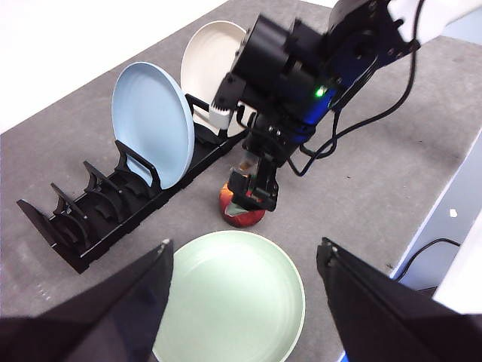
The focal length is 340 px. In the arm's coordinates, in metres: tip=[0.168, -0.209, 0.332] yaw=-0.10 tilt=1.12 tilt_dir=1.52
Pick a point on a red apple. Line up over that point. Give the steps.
Red apple: pixel (251, 220)
Where the gripper would land: below the picture
Error right in the picture ≈ -0.023 m
Error up in the picture ≈ 0.244 m
Picture right, in the arm's axes = (cos(yaw), sin(yaw)) = (cos(-0.10), sin(-0.10)) = (0.995, -0.100)
Picture up, in the arm's axes = (-sin(yaw), cos(yaw)) = (0.100, 0.995)
Move = error right × picture right + error up × picture up = -0.023 × (0.995, -0.100) + 0.244 × (0.100, 0.995) = (0.002, 0.245) m
New position = tip + move = (0.168, -0.209) + (0.002, 0.245) = (0.170, 0.036) m
Distance to move = √(0.002² + 0.245²) = 0.245 m
Already lined up (within 0.02 m)? 0.245 ≥ 0.02, so no
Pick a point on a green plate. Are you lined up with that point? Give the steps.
Green plate: pixel (235, 309)
Where the gripper would land: below the picture
Error right in the picture ≈ -0.049 m
Error up in the picture ≈ 0.117 m
Picture right, in the arm's axes = (cos(yaw), sin(yaw)) = (cos(-0.10), sin(-0.10)) = (0.995, -0.100)
Picture up, in the arm's axes = (-sin(yaw), cos(yaw)) = (0.100, 0.995)
Move = error right × picture right + error up × picture up = -0.049 × (0.995, -0.100) + 0.117 × (0.100, 0.995) = (-0.037, 0.121) m
New position = tip + move = (0.168, -0.209) + (-0.037, 0.121) = (0.131, -0.088) m
Distance to move = √((-0.037)² + 0.121²) = 0.127 m
Lined up (within 0.02 m)? 0.127 ≥ 0.02, so no
